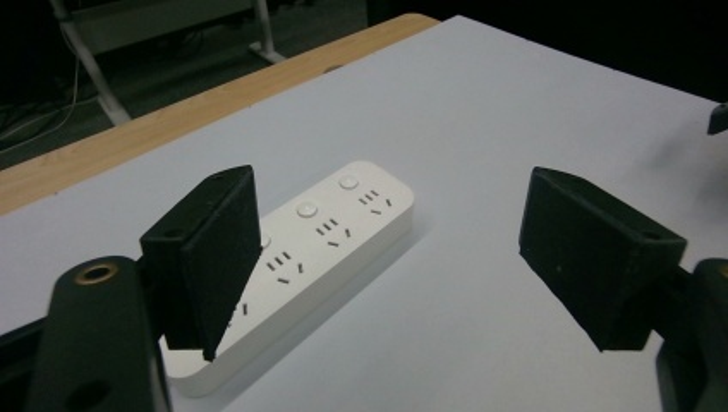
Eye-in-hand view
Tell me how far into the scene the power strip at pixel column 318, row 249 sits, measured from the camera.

253 mm

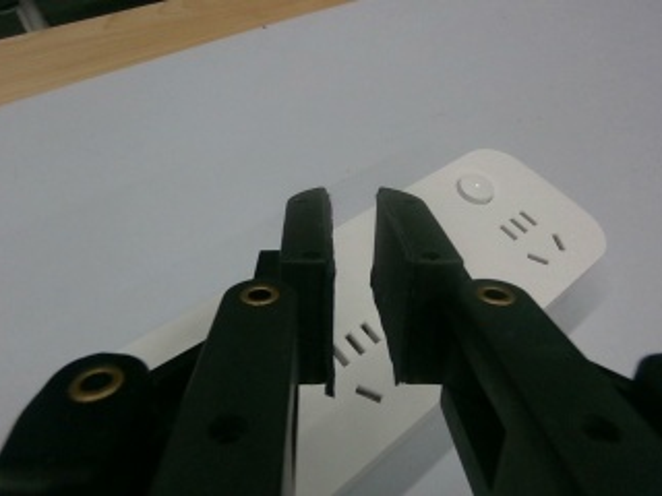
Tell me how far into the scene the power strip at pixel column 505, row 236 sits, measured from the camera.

173 mm

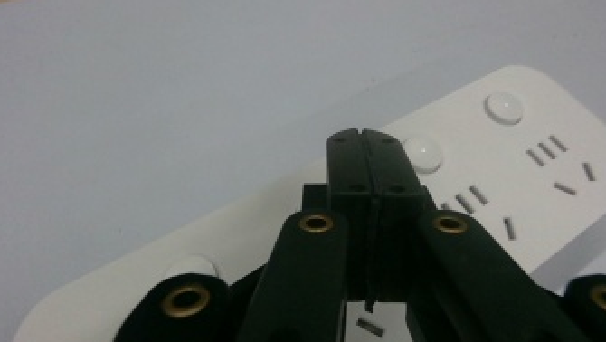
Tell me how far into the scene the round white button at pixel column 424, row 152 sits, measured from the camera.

133 mm

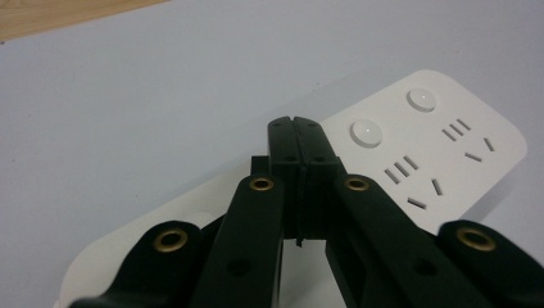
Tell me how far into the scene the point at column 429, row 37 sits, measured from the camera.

238 mm

